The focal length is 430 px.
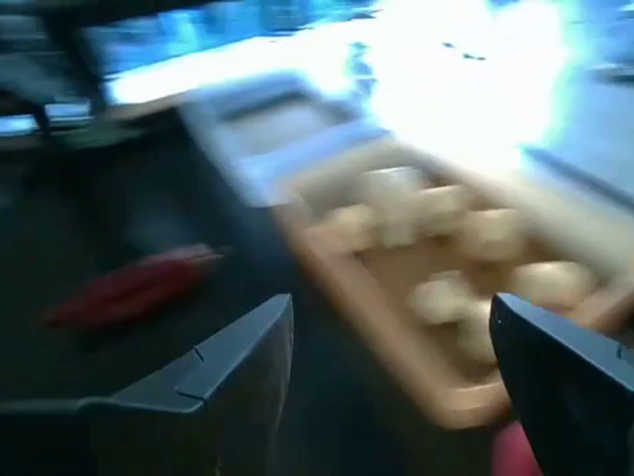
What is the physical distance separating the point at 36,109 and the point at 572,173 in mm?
2095

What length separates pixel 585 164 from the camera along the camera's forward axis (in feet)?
6.260

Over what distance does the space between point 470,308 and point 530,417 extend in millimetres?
231

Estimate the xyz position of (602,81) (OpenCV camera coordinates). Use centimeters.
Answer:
(181.5, -99.6, 255.2)

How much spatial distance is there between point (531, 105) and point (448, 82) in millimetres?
623

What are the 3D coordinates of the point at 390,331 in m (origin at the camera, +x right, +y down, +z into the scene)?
(0.046, 0.057, 0.261)

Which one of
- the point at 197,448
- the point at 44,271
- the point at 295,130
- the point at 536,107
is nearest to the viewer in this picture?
the point at 197,448

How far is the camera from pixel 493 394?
22.3 centimetres

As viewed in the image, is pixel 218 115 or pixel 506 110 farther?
pixel 506 110

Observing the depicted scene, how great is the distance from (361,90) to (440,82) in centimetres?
254.9

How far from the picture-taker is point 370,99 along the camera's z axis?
57.4cm

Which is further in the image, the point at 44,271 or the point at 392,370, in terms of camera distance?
the point at 44,271

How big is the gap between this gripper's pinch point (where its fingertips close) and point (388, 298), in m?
0.251

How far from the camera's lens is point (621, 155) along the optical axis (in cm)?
192.5

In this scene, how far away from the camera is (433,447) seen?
26.0 centimetres

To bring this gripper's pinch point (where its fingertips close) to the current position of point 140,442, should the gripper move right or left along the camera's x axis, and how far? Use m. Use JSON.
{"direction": "left", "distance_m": 0.038}

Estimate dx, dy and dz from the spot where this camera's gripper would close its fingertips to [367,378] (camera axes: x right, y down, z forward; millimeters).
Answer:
(16, 81, 196)

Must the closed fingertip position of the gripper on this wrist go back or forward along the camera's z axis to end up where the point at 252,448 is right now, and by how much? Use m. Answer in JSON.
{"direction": "back", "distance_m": 0.031}

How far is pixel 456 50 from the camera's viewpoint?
319.6 cm

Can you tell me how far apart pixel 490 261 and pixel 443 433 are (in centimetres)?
15.3

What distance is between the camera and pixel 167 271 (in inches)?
14.78

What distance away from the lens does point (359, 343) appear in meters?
0.326

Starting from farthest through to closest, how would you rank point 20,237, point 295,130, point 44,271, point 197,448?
point 295,130, point 20,237, point 44,271, point 197,448

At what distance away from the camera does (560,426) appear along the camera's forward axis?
7.2cm

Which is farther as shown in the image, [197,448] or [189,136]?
[189,136]

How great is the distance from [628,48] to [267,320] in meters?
3.843

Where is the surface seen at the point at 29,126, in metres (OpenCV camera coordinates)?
(-0.181, -0.071, 0.289)
